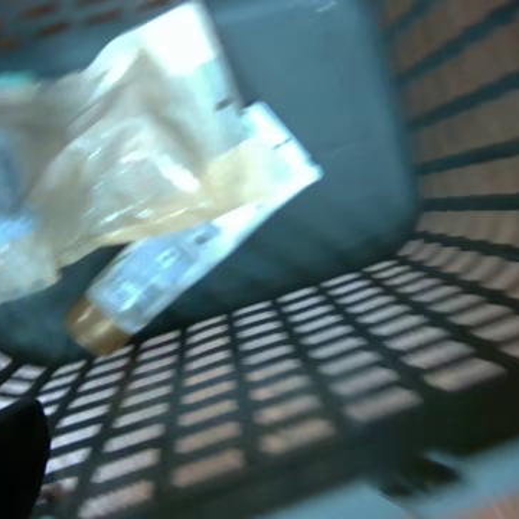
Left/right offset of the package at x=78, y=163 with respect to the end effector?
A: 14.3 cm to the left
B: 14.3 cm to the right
A
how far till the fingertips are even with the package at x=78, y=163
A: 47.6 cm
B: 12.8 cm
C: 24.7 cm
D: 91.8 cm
C
